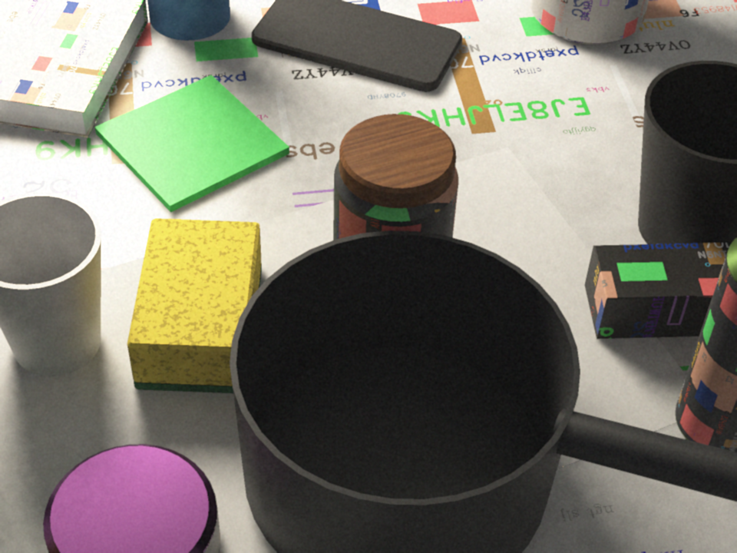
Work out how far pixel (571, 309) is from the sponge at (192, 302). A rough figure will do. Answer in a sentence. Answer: As the crow flies, pixel (571, 309) to the sponge at (192, 302) is 23 centimeters.
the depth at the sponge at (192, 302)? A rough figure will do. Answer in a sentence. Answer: The distance from the camera to the sponge at (192, 302) is 73 centimeters.
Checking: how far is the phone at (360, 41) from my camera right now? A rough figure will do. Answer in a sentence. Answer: The phone at (360, 41) has a depth from the camera of 94 centimeters.
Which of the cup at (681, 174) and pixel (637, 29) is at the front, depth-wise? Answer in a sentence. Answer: Of the cup at (681, 174) and pixel (637, 29), nearest the camera position is the cup at (681, 174).
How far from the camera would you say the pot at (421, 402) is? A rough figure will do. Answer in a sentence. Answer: From the lens, the pot at (421, 402) is about 73 centimeters away.
